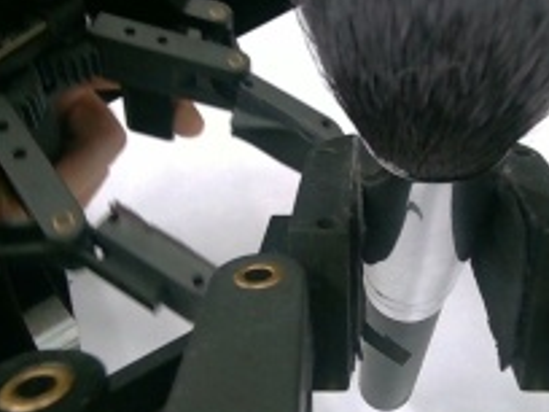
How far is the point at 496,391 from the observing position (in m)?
0.198

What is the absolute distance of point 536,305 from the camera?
0.074 metres

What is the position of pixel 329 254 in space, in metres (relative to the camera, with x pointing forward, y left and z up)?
(0.076, -0.007, -0.006)

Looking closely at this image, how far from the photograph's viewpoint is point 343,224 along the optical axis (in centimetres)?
7.6

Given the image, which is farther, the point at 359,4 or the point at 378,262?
the point at 378,262

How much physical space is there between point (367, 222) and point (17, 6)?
0.482 feet

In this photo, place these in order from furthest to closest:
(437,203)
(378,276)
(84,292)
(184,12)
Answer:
(84,292) > (184,12) > (378,276) > (437,203)

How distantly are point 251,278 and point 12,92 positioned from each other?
0.136m

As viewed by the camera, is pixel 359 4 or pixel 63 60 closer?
pixel 359 4

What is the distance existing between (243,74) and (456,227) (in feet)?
0.378

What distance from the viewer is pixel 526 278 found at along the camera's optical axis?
0.074m

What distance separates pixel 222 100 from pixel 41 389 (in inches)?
5.50

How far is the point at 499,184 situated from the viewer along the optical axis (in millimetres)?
82

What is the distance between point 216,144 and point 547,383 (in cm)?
33.9

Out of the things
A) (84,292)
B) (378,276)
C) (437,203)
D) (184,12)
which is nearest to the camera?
(437,203)

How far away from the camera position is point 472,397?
20.0cm

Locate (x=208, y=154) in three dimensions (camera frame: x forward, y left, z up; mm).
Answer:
(397, 41, 34)

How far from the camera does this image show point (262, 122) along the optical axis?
0.189 meters

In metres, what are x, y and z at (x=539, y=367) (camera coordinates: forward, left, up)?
(0.078, -0.037, -0.023)

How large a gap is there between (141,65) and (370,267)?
0.402 feet

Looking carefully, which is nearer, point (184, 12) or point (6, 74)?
point (6, 74)

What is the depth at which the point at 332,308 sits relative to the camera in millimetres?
78

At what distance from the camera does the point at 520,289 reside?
2.94 inches
